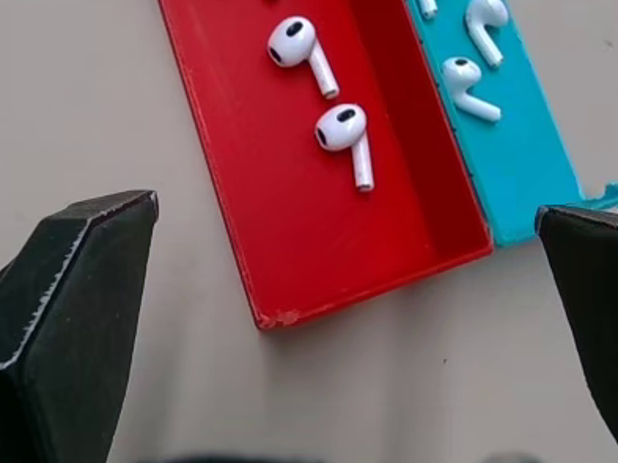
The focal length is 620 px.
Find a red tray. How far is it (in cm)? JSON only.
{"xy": [320, 246], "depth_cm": 20.4}
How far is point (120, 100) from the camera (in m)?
0.196
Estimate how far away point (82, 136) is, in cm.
18.8
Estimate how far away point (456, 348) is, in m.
0.210
